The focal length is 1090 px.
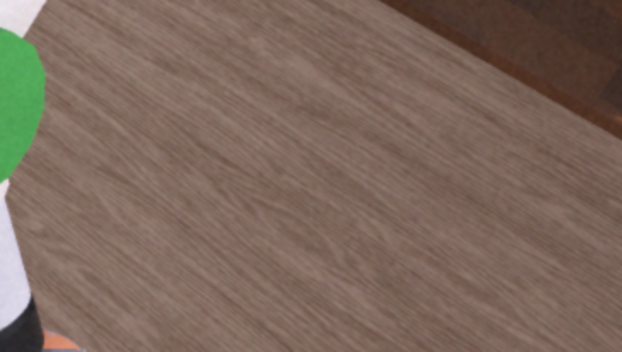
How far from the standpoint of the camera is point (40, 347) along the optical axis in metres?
0.682

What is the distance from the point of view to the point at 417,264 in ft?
5.342

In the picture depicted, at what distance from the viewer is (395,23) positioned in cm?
182.0

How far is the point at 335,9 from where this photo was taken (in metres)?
1.856
